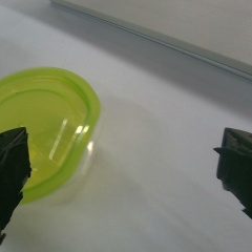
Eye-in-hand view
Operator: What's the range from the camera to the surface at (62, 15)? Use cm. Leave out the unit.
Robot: 32.4
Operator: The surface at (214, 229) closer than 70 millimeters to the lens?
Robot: No
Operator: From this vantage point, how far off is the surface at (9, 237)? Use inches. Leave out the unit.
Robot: 6.6
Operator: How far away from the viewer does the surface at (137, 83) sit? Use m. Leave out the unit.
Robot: 0.234
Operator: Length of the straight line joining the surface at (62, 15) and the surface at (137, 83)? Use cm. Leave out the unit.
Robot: 18.1
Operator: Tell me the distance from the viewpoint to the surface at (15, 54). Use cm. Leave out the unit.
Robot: 29.2
